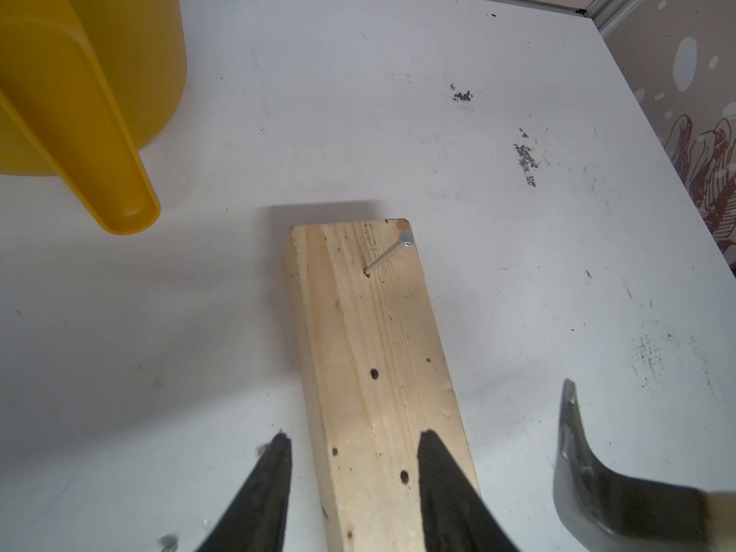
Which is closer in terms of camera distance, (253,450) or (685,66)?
(253,450)

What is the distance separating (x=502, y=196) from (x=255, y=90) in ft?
0.773

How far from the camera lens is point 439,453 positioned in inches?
3.31

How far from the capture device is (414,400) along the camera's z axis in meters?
0.171

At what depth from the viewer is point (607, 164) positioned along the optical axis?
0.391m

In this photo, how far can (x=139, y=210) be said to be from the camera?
5.84 inches

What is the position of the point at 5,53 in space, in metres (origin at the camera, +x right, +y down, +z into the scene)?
(-0.099, -0.057, 0.078)

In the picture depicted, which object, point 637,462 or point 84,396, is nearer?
point 84,396

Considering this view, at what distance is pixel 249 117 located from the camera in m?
0.225

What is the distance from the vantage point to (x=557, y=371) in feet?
0.879

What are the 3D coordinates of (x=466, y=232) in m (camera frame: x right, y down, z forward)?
(0.085, -0.035, 0.274)

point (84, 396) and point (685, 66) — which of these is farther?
point (685, 66)

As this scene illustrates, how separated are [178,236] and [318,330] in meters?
0.105

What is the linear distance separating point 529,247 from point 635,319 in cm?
13.8

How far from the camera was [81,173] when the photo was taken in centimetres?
11.3

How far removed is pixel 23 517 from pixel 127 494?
38 mm

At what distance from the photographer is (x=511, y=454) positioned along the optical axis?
0.230 metres
